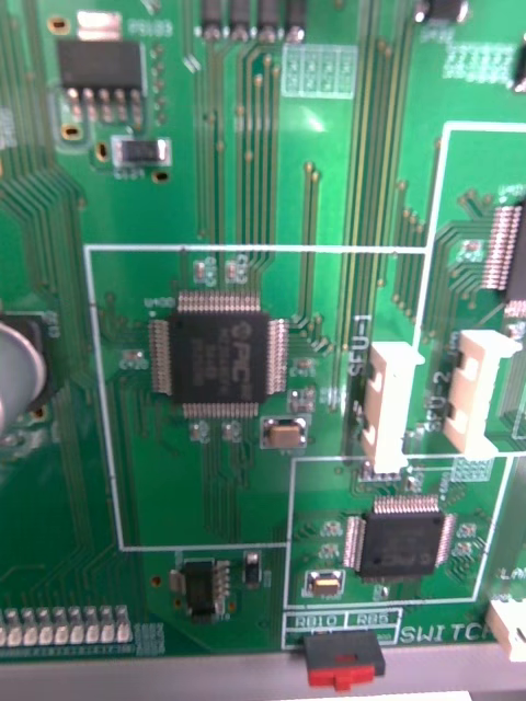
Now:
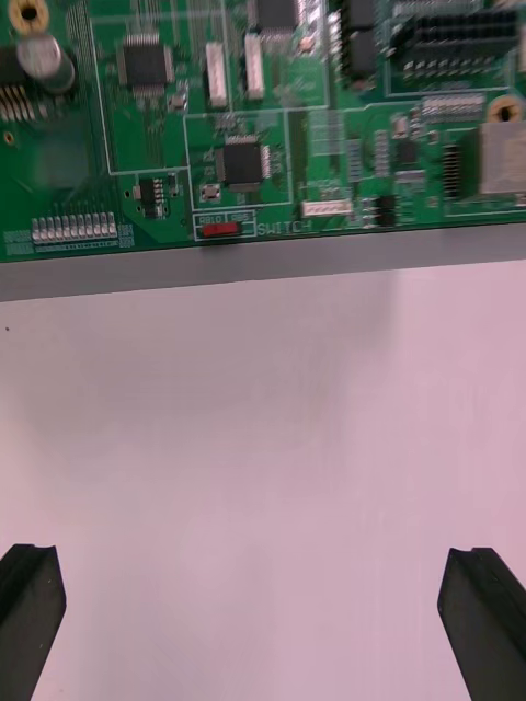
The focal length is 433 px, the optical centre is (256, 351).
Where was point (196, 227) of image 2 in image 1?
[287, 630]
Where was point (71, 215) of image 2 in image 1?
[41, 609]
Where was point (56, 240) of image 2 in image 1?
[8, 646]
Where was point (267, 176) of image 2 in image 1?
[442, 562]
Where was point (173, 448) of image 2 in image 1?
hidden
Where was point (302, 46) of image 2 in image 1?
out of view
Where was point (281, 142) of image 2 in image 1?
[484, 509]
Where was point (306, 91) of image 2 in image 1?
out of view
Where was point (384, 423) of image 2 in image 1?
hidden
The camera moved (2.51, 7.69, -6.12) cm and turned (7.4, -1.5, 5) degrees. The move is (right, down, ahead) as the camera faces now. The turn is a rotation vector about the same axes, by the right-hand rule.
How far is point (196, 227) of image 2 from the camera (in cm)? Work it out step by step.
In image 1: (287, 630)
Lens distortion: small
Without the rotation = (287, 630) rotated by (-7.4, 1.5, -5) degrees = (331, 713)
Shift in y = 713 - 227 = 486 px
Pixels from centre = 713 - 351 = 362 px
Depth = (focal length * move down - pixels from centre * move ahead) / shift = (433 * 7.69 - 362 * (-6.12)) / 486 = (3329.77 - (-2215.44)) / 486 = 5545.21 / 486 = 11.4 cm
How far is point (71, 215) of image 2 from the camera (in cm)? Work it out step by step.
In image 1: (41, 609)
Lens distortion: small
Without the rotation = (41, 609) rotated by (-7.4, 1.5, -5) degrees = (63, 707)
Shift in y = 707 - 215 = 492 px
Pixels from centre = 707 - 351 = 356 px
Depth = (focal length * move down - pixels from centre * move ahead) / shift = (433 * 7.69 - 356 * (-6.12)) / 492 = (3329.77 - (-2178.72)) / 492 = 5508.49 / 492 = 11.2 cm
